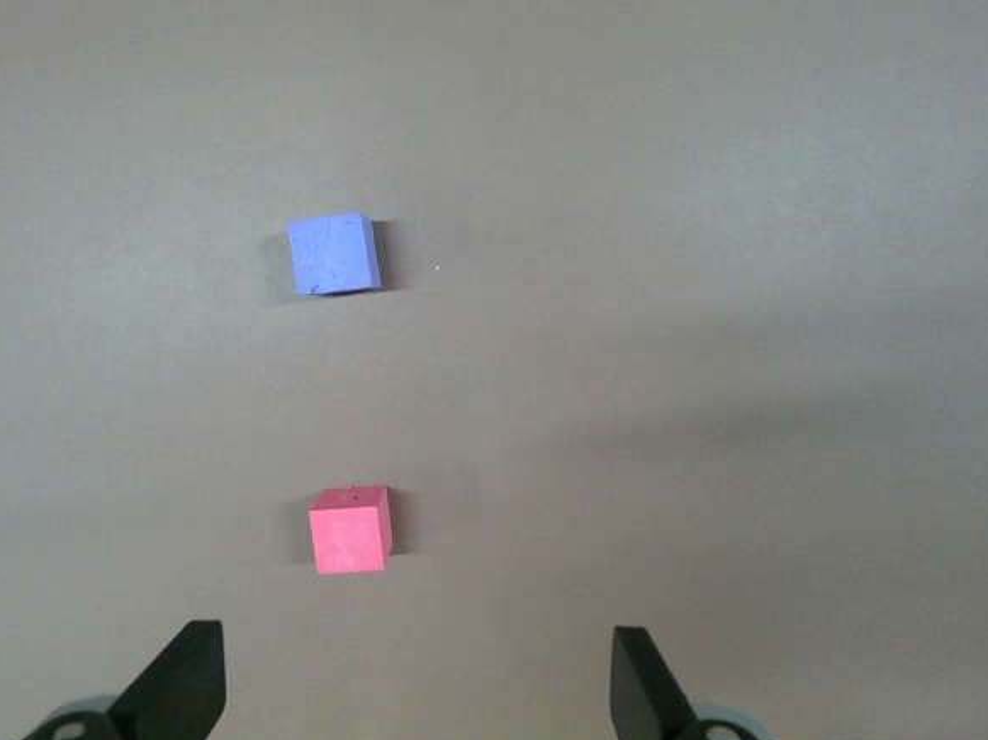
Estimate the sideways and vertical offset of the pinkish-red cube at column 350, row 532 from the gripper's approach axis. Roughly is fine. 9 cm to the left, 7 cm down
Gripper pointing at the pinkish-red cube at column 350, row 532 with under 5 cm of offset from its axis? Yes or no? no
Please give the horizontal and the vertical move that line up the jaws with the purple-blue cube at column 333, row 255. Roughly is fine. 9 cm to the left, 16 cm up
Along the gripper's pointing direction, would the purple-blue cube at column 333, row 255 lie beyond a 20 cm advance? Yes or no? yes
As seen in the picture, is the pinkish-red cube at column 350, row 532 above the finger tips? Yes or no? yes
